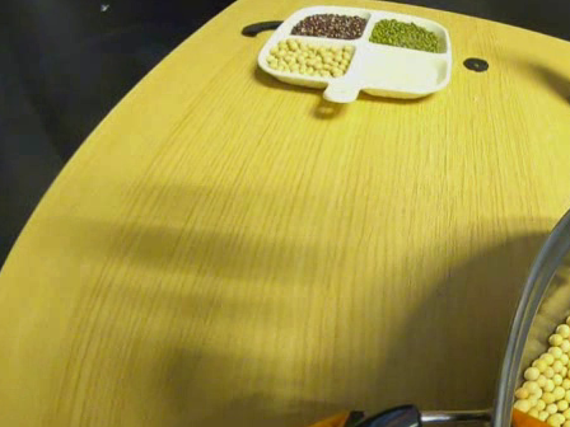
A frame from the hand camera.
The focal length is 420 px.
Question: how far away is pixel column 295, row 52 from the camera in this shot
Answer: 31.1 centimetres

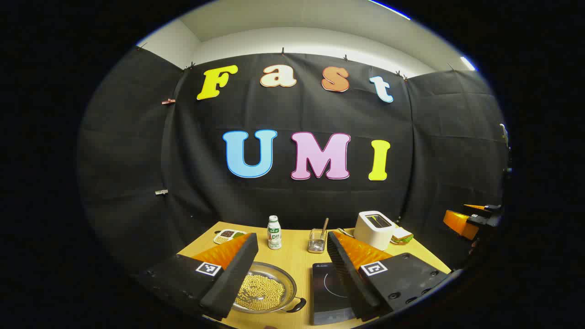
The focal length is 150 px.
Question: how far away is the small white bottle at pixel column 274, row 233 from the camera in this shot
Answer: 58.1 centimetres

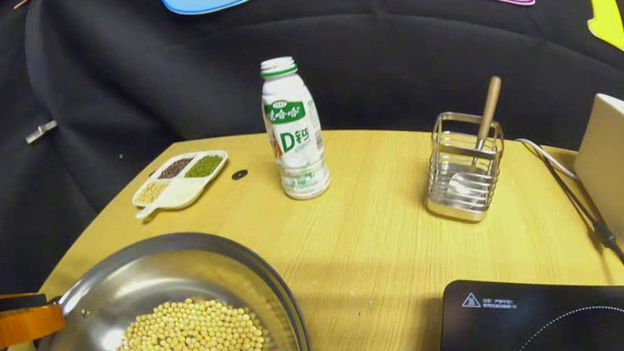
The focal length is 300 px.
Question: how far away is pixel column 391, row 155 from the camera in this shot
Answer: 46.7 centimetres

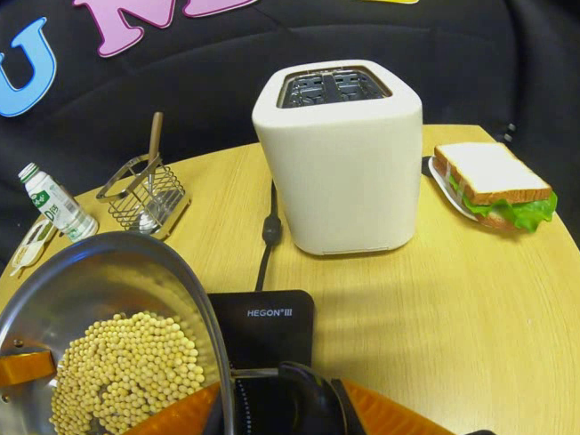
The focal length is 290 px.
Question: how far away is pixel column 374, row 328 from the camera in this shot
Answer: 21.0 centimetres

